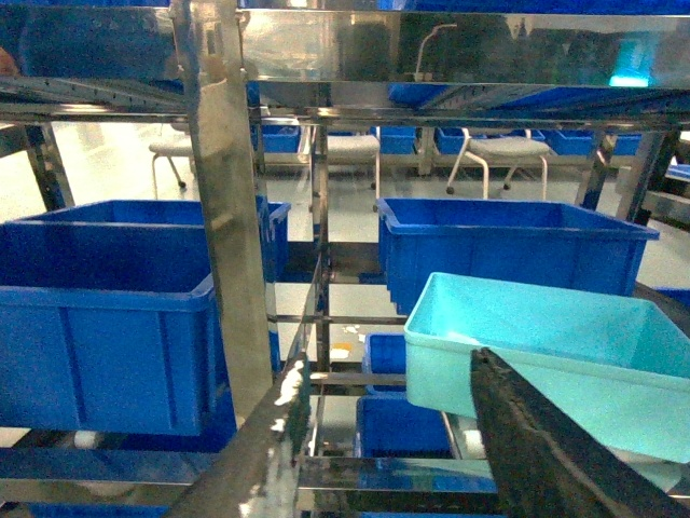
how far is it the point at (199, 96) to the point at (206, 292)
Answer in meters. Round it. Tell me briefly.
The distance from the point at (199, 96) to the point at (206, 292) is 0.22m.
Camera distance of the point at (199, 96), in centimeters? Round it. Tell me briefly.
The point at (199, 96) is at a depth of 25cm.
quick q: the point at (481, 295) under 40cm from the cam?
no
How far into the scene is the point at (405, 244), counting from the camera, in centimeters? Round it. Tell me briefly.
The camera sees the point at (405, 244) at a depth of 77cm.
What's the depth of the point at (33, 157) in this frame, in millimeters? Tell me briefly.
The range from the camera to the point at (33, 157) is 990mm.
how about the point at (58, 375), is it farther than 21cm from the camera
yes
